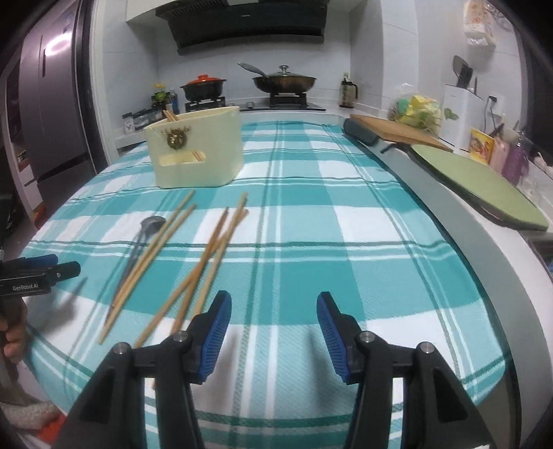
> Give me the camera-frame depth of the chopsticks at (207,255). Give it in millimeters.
approx. 214 millimeters
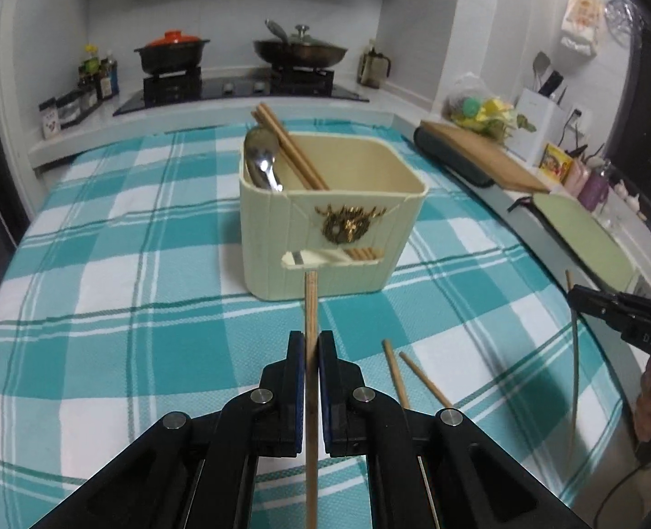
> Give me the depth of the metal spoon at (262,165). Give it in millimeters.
approx. 250 millimeters
